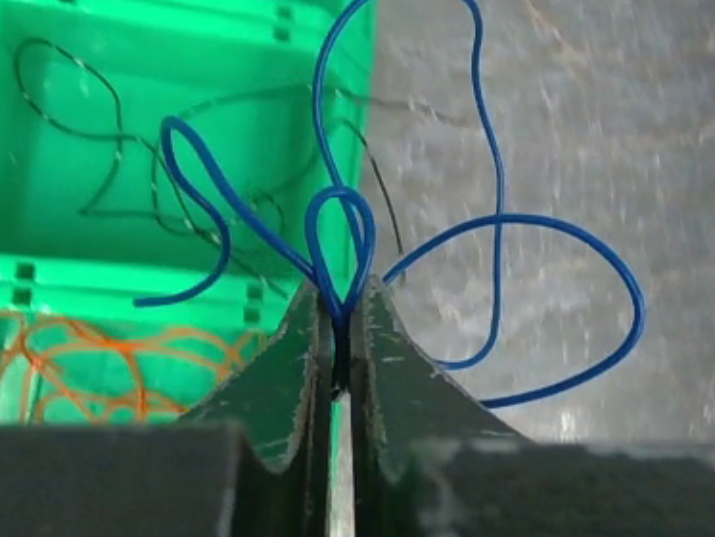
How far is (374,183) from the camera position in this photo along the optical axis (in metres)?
0.413

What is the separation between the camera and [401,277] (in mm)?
415

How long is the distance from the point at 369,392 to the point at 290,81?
28.7 cm

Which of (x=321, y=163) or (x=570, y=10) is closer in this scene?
(x=321, y=163)

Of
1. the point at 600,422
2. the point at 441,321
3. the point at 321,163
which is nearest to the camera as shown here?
the point at 321,163

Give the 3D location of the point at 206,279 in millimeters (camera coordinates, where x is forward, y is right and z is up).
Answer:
(296, -59, -4)

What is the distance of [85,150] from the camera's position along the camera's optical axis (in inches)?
14.29

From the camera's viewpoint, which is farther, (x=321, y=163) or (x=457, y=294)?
(x=457, y=294)

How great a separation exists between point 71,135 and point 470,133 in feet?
0.712

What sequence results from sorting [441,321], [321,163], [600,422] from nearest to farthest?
1. [321,163]
2. [441,321]
3. [600,422]

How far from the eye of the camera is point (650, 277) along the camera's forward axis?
0.464 m

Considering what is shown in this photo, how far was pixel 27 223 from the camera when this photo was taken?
35.6 cm

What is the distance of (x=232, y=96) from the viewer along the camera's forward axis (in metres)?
0.374

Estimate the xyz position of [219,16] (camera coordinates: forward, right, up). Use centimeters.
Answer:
(31.0, -5.9, 10.7)

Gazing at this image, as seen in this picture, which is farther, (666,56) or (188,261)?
(666,56)

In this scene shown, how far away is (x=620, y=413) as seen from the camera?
0.453 metres

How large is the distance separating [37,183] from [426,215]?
203 millimetres

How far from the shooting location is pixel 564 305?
445 mm

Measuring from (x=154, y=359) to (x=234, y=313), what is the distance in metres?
0.079

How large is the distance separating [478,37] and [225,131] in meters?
0.164

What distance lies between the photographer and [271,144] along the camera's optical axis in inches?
15.15

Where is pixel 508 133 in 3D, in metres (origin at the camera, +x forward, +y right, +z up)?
(0.439, 0.089, 0.080)

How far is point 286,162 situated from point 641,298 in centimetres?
22.9
